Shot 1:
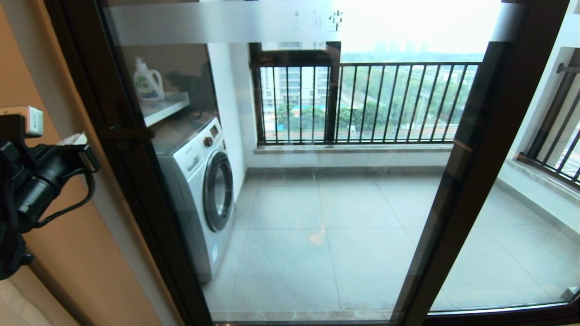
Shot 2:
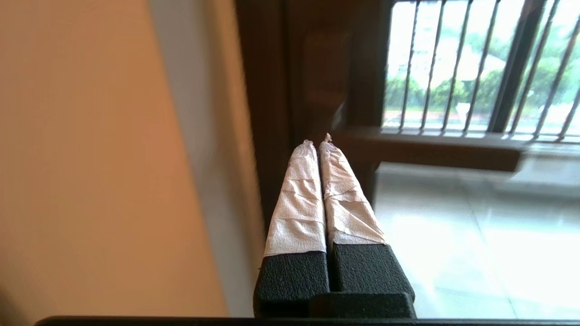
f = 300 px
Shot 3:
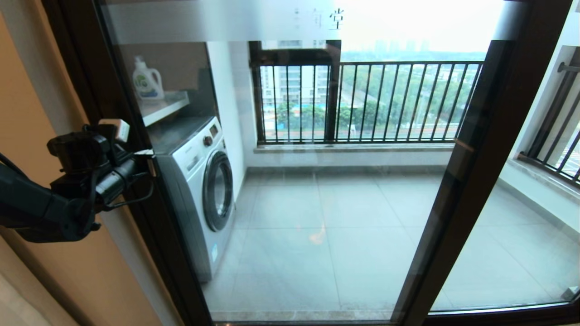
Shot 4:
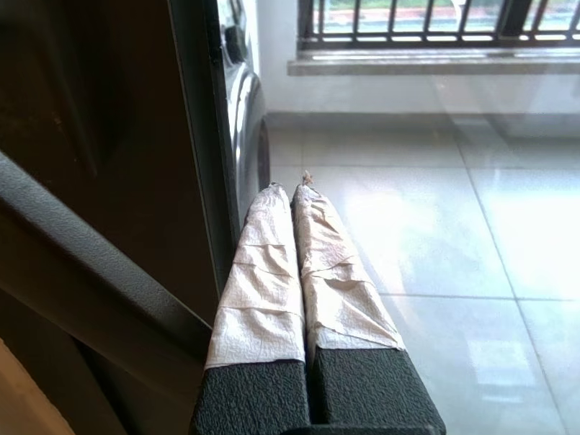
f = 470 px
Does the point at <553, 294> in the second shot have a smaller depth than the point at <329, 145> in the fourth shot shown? yes
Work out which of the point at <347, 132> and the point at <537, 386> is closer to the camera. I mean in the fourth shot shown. the point at <537, 386>
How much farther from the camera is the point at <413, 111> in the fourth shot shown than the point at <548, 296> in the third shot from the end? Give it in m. 0.70 metres
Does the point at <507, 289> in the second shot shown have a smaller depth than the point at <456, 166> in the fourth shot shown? yes
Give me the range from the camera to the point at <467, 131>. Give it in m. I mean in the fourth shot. 1.93 metres
